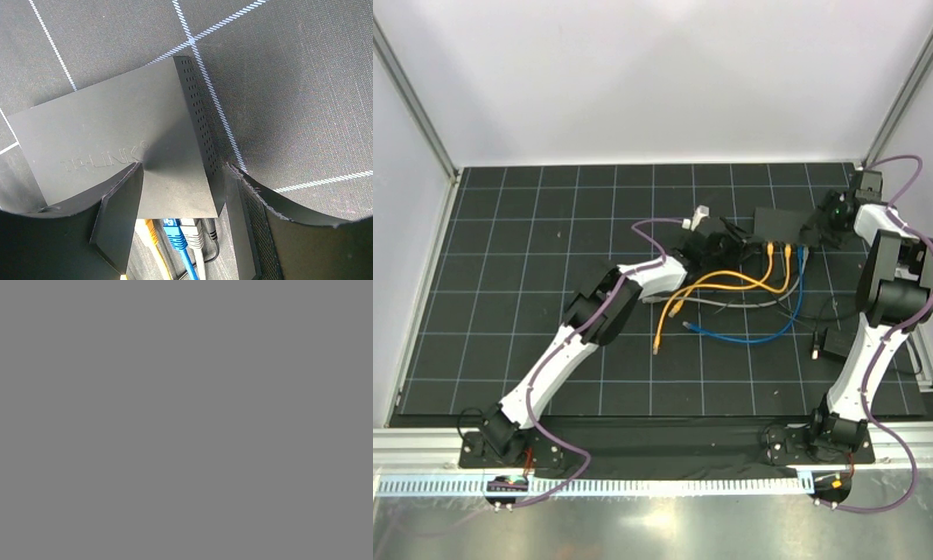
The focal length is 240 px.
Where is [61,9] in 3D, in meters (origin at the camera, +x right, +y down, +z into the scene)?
(-0.090, -0.094, 0.168)

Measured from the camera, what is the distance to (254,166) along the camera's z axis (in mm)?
153

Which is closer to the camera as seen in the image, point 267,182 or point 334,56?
point 334,56

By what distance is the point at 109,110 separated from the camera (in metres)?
0.149

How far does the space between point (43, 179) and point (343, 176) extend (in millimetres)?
224

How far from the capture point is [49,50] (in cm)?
18.4

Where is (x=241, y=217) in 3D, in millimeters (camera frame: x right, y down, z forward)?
(25, 34, 104)

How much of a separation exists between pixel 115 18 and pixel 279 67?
11.0 cm

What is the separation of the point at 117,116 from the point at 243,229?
9.9cm

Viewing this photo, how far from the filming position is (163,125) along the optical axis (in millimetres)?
137

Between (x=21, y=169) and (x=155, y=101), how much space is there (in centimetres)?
20.7

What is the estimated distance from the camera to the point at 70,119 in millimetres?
165

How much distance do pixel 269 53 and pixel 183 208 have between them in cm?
10.6

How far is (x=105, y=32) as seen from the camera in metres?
0.162

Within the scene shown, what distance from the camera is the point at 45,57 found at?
0.617ft

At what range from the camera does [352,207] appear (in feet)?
0.454

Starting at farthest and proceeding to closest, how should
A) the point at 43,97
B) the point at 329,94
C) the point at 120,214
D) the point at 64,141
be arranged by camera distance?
the point at 43,97, the point at 64,141, the point at 329,94, the point at 120,214

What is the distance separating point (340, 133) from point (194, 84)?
0.087m

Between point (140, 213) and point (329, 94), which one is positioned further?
point (140, 213)

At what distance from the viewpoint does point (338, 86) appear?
0.122 m

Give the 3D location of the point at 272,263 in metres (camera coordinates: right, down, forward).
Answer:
(0.025, 0.036, 0.068)

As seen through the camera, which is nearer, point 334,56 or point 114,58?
point 334,56

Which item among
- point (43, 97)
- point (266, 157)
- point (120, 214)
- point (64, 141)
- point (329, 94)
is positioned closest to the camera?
point (120, 214)
